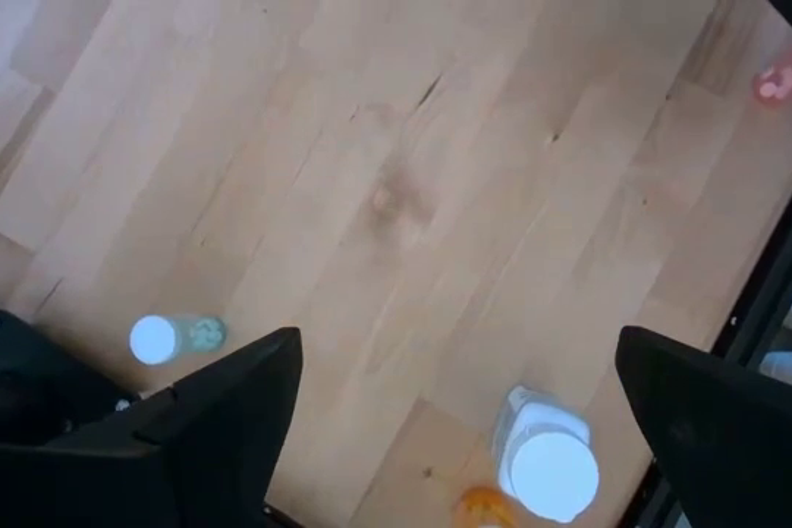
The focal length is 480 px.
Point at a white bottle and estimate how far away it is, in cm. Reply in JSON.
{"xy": [167, 336], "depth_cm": 25.6}
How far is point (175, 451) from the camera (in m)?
0.06
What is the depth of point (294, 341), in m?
0.10
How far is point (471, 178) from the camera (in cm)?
31.1
